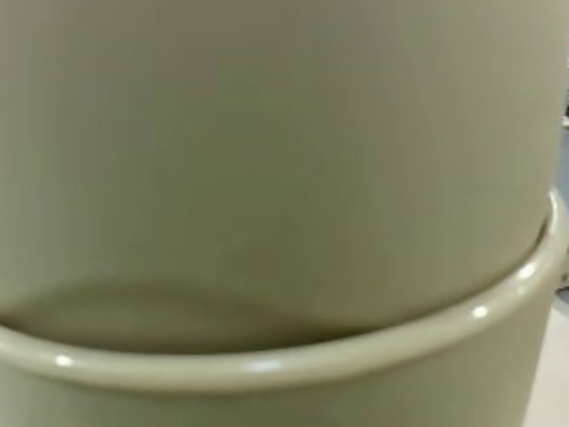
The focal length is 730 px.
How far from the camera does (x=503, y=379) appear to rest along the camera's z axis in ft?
0.250

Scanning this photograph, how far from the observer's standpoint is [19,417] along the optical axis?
7.1 cm

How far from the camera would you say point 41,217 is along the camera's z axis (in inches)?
2.43

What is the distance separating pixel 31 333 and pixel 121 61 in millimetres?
30

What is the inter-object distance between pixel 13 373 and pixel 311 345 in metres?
0.030

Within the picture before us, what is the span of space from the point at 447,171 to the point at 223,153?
0.065 feet

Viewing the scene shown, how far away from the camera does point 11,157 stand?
6.0 centimetres

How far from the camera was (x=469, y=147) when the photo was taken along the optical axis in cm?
6.3

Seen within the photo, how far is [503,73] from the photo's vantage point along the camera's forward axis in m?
0.062

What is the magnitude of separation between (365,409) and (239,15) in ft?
0.123

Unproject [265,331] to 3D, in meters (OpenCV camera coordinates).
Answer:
(-0.002, 0.010, 0.064)

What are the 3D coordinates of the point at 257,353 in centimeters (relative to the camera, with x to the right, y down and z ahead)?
(-0.2, 1.3, 6.5)

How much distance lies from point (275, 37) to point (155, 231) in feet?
0.062

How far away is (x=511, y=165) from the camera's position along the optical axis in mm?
67

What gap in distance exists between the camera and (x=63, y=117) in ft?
0.186

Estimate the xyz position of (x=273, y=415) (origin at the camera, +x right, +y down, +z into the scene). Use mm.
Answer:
(-1, 18, 65)

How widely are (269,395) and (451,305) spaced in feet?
0.065

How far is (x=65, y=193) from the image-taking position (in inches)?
2.36
